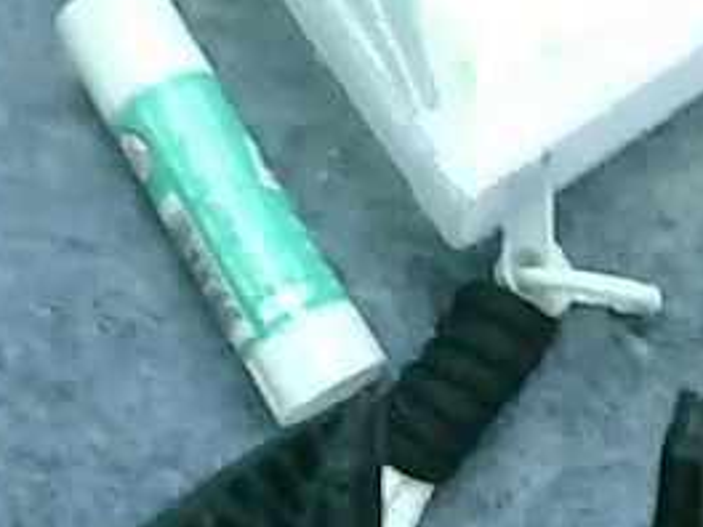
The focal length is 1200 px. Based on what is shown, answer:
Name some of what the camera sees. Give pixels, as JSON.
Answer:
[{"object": "white cable", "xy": [467, 373]}]

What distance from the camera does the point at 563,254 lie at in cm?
19.3

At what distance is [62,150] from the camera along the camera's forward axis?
22.4 cm

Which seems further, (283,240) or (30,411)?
(30,411)

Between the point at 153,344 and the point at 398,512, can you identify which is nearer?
the point at 398,512

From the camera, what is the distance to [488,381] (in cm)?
18.5

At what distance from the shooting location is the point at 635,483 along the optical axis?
0.19 meters

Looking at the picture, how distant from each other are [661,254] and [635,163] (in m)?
0.02

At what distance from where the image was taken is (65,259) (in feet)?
0.72

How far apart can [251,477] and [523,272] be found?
89mm

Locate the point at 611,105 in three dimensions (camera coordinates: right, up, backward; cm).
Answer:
(3.9, 2.4, -17.5)

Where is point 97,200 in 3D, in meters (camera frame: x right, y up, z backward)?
(-0.045, 0.011, -0.220)

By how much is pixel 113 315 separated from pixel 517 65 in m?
0.08

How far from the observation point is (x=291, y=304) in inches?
7.56

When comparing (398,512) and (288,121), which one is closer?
(398,512)

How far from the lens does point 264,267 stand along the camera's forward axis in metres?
0.19

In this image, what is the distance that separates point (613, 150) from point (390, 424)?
0.186 feet

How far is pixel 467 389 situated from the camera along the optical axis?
18.5 cm
